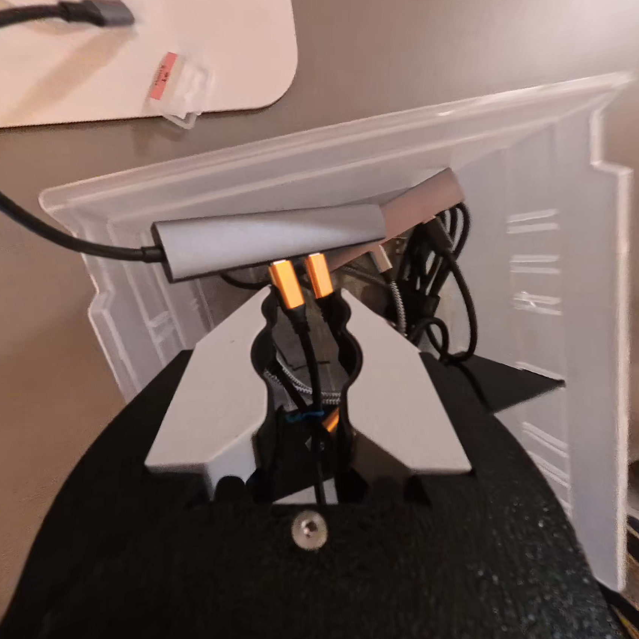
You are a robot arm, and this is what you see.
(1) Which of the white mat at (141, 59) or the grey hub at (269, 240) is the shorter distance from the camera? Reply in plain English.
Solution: Depth-wise, of the white mat at (141, 59) and the grey hub at (269, 240), the nearer is the grey hub.
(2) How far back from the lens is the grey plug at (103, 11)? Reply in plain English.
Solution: The range from the camera to the grey plug at (103, 11) is 147 millimetres.
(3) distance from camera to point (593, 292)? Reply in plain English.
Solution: Looking through the camera, point (593, 292) is about 154 millimetres away.
